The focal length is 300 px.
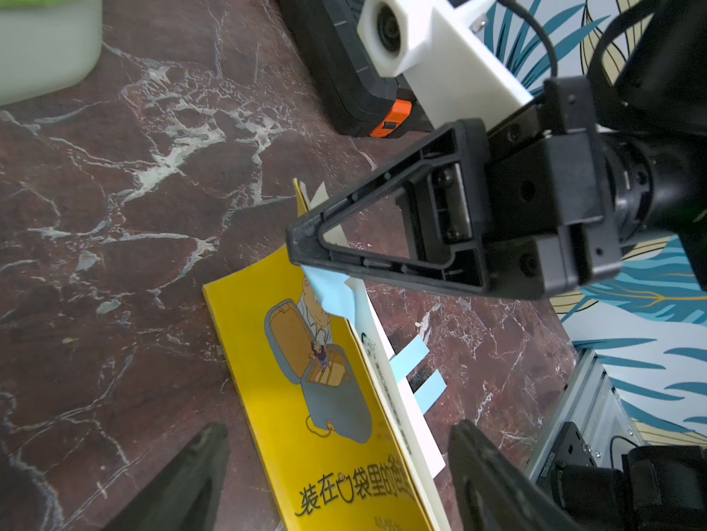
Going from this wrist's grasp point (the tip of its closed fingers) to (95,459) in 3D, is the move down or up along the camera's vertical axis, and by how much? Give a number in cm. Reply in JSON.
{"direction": "down", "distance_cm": 5.1}

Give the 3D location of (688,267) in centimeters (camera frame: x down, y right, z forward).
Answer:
(0.3, 52.4, 49.5)

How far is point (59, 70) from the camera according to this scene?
0.193 m

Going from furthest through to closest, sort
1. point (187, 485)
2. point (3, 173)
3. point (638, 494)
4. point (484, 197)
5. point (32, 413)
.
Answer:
point (638, 494) → point (3, 173) → point (32, 413) → point (484, 197) → point (187, 485)

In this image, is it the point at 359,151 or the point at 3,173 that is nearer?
the point at 3,173

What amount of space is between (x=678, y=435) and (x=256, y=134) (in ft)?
2.687

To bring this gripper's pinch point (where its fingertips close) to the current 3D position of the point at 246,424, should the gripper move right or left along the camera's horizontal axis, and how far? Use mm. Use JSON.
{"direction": "left", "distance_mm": 71}

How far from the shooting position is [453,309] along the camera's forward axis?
0.395 meters

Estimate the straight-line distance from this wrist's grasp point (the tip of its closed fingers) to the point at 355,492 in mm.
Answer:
105

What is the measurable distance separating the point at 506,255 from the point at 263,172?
0.247 metres

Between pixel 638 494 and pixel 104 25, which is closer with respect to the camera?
pixel 104 25

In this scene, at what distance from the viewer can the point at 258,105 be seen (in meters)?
0.319

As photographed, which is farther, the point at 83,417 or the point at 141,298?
the point at 141,298

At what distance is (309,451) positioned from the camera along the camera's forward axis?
0.190 metres

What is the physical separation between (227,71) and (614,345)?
2.479ft

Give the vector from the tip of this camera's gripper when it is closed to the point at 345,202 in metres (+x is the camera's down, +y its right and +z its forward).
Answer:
(-0.075, 0.002, 0.030)

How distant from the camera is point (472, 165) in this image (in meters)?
0.120

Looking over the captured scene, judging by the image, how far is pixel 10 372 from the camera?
14.9cm

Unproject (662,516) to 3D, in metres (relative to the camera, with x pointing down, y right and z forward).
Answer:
(0.207, 0.272, 0.278)

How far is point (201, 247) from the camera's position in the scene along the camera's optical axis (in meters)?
0.232

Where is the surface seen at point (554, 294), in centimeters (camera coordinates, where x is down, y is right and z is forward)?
(0.9, 6.6, 10.2)

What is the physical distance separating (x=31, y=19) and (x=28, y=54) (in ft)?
0.082

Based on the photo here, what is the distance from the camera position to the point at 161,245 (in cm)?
21.4

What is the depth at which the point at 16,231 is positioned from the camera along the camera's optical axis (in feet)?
0.555

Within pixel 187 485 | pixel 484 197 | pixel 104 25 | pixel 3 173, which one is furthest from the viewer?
pixel 104 25

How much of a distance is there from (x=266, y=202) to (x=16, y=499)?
23.4 cm

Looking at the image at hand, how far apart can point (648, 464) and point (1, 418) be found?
506 mm
